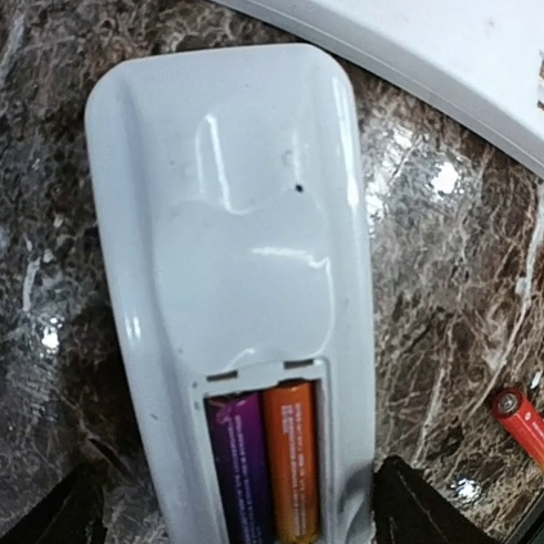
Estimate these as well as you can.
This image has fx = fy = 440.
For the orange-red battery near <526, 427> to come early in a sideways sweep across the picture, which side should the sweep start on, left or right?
right
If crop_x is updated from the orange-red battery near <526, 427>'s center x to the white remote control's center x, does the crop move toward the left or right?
left
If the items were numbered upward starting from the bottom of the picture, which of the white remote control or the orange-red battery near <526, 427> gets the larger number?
the white remote control
